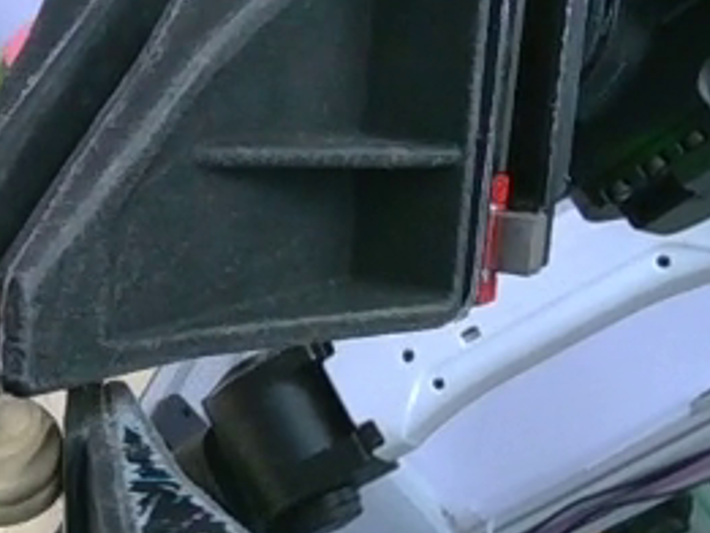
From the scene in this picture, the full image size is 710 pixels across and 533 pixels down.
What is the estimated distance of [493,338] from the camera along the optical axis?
563mm

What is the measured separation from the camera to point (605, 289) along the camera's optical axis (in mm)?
559

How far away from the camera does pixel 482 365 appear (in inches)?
22.13

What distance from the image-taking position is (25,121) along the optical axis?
0.432 feet

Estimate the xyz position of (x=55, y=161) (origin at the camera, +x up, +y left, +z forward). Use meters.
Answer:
(0.012, 0.035, 0.134)

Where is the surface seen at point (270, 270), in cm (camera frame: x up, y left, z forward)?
(0.0, 1.2, 15.6)

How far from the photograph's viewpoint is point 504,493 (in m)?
0.94

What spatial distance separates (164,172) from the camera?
0.434ft

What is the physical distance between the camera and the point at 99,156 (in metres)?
0.12

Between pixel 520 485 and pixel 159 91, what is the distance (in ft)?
2.76

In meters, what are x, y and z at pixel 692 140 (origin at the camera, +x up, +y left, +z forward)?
(0.030, -0.077, 0.298)

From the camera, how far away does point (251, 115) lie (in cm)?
14.7

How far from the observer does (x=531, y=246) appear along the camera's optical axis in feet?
0.60

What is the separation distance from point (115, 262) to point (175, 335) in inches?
0.56

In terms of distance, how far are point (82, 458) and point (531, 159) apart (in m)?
0.10

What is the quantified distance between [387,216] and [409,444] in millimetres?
404
